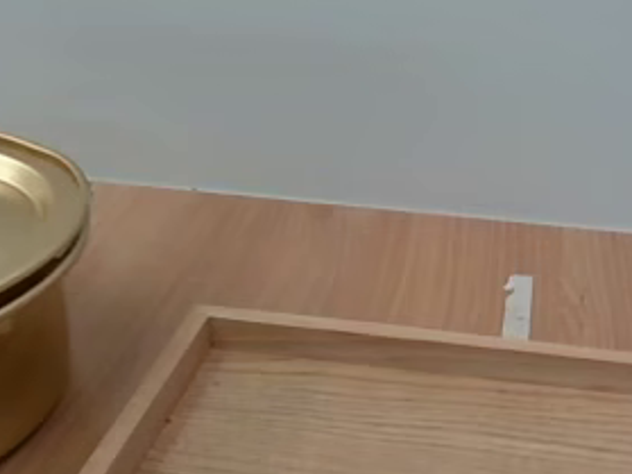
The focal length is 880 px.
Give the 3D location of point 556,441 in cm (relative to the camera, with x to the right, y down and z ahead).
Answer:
(8.7, 7.4, 30.6)

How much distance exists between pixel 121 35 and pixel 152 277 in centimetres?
13.2

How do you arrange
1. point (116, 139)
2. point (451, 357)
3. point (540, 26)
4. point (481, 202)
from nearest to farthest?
point (451, 357) → point (540, 26) → point (481, 202) → point (116, 139)

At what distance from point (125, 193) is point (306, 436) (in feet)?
0.801

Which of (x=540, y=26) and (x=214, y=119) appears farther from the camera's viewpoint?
(x=214, y=119)

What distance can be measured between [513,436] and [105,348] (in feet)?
0.582

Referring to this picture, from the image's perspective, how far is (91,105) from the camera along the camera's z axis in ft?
1.682

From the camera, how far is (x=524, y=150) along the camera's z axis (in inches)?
18.11

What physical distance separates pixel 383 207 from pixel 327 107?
0.204 feet

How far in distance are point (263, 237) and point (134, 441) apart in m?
0.183

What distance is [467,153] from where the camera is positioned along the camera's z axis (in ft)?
1.539

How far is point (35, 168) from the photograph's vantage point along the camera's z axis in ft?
1.199

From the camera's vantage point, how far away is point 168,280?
1.429 ft

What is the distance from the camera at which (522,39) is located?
17.04 inches

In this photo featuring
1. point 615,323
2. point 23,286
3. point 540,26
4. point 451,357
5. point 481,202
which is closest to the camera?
point 23,286

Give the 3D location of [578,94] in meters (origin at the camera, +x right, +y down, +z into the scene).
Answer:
(0.131, -0.072, 0.438)

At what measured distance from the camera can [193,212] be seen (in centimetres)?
49.8

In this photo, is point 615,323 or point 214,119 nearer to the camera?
point 615,323

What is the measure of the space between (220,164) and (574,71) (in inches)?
7.81

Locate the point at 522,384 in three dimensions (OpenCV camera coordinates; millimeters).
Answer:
(80, 58, 335)

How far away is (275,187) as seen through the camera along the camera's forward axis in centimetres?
50.9

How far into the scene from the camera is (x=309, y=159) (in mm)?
495
